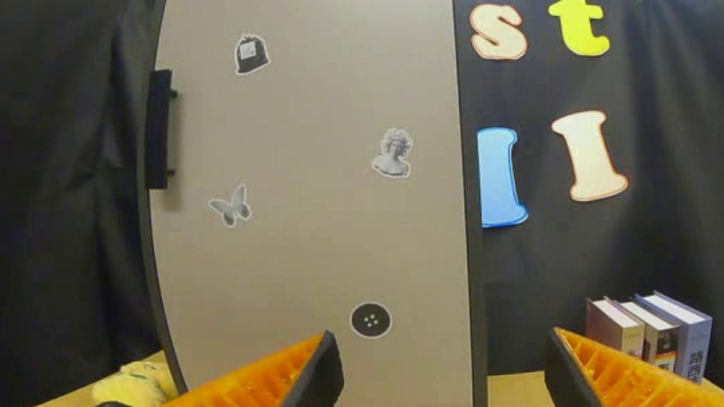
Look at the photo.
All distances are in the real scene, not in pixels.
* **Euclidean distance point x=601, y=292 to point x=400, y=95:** 96.7 cm
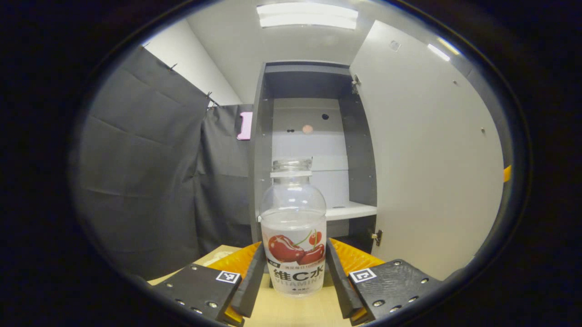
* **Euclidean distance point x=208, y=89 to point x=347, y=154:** 187.4 cm
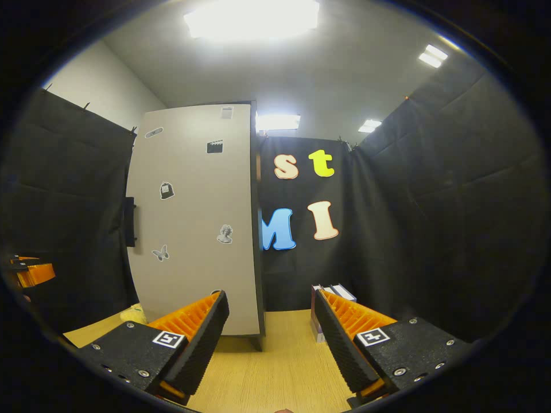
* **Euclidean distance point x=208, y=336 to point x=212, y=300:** 4.4 cm
